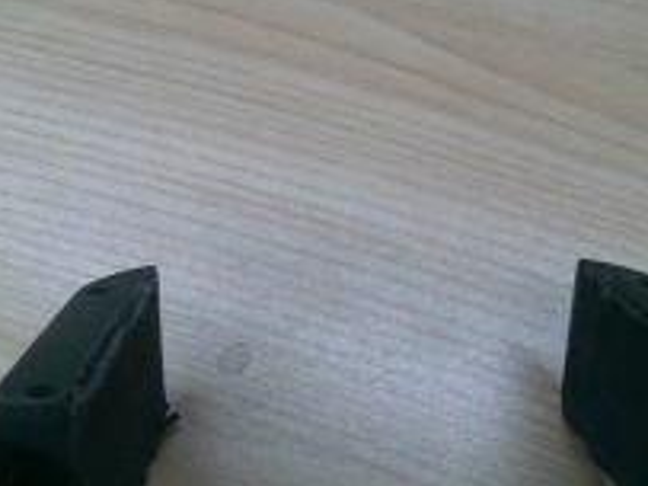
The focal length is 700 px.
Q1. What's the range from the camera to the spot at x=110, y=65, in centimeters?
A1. 14.6 centimeters

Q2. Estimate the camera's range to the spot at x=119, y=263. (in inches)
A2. 4.7 inches

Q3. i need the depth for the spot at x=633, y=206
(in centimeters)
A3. 12.7 centimeters

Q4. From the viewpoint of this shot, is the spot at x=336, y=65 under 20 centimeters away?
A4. yes

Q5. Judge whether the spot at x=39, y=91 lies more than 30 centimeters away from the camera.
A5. no

